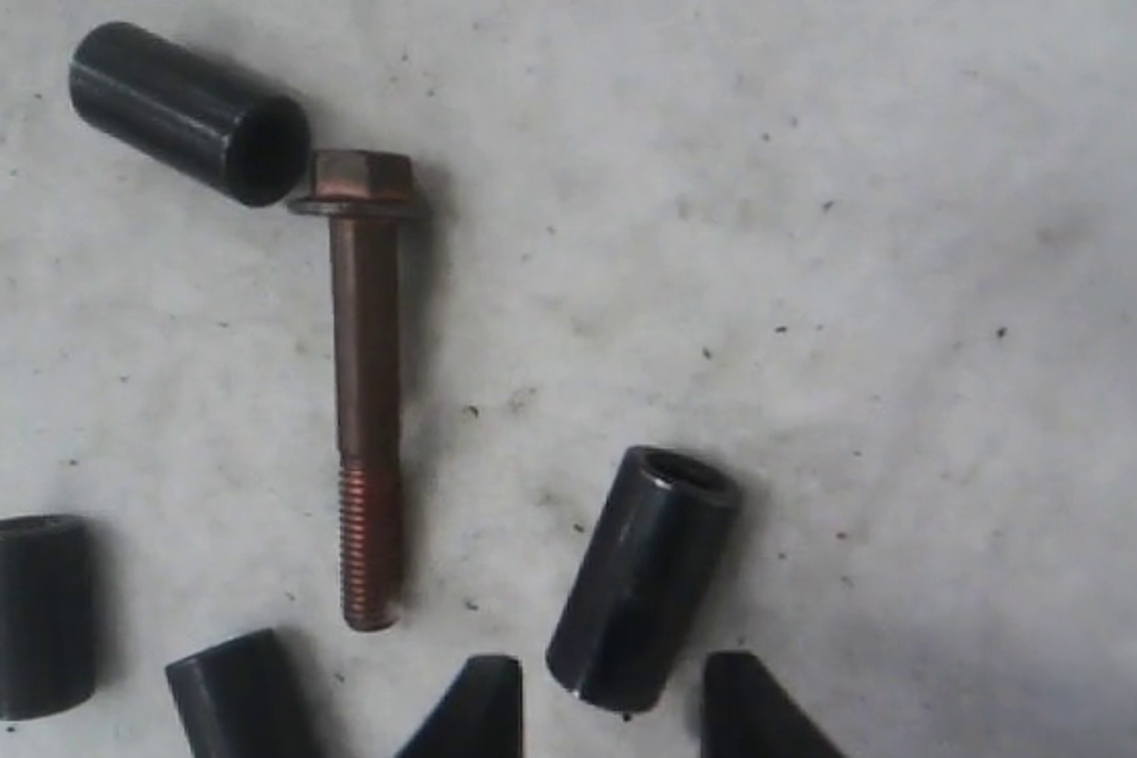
the black sleeve major axis length - 3.7 cm.
the black sleeve - width - 1.7 cm.
the loose bolt depth estimate - 15.0 cm.
